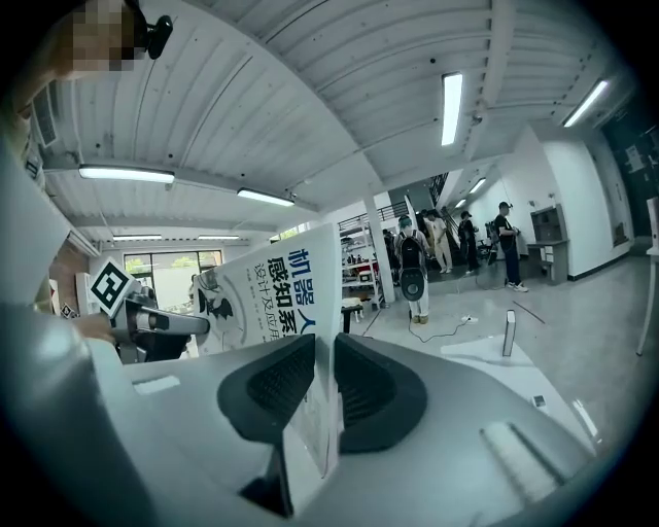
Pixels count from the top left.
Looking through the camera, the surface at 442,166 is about 2.60 m away.
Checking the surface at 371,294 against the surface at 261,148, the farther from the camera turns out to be the surface at 371,294.
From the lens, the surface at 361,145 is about 2.11 m away.
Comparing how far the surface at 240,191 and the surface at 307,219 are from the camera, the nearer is the surface at 240,191.
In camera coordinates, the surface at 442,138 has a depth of 1.46 m.
